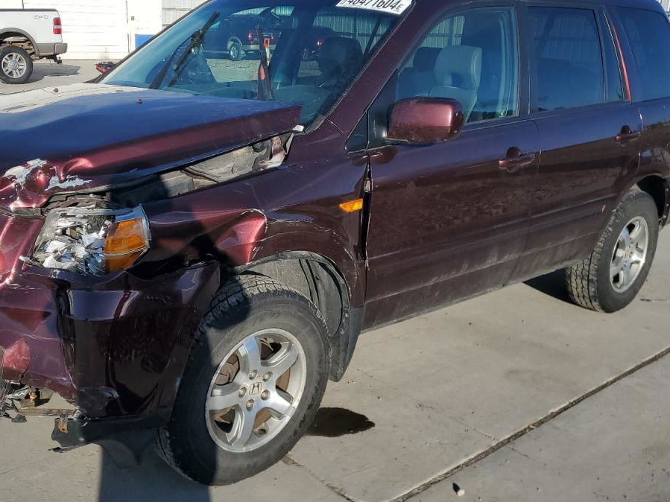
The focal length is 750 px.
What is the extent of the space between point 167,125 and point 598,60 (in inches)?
116

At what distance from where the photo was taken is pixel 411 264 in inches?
140

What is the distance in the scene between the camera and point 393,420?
11.9ft

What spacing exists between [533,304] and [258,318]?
2984 mm

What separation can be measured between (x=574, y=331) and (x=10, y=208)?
3.62 m

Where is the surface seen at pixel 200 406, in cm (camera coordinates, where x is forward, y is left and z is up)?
(275, 50, -57)

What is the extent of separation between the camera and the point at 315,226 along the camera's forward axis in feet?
9.88

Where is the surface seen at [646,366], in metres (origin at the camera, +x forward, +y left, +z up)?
(4.44, -1.77, -0.66)

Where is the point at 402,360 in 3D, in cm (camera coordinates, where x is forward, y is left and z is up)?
(429, -38, -61)

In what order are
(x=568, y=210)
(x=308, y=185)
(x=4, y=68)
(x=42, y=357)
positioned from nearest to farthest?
(x=42, y=357)
(x=308, y=185)
(x=568, y=210)
(x=4, y=68)

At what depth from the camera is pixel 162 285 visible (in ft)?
8.24

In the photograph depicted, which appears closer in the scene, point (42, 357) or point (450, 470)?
point (42, 357)

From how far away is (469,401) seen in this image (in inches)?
153

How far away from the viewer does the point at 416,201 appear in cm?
345

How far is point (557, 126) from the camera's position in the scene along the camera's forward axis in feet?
13.7

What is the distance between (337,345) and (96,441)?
1211 mm

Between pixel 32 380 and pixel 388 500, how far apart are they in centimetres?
147

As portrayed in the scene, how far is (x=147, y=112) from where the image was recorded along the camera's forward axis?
296cm

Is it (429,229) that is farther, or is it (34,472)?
(429,229)

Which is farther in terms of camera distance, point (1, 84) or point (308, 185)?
point (1, 84)

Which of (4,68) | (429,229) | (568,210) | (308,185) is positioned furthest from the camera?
(4,68)

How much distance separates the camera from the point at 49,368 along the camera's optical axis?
241 cm

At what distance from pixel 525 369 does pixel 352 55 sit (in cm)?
205
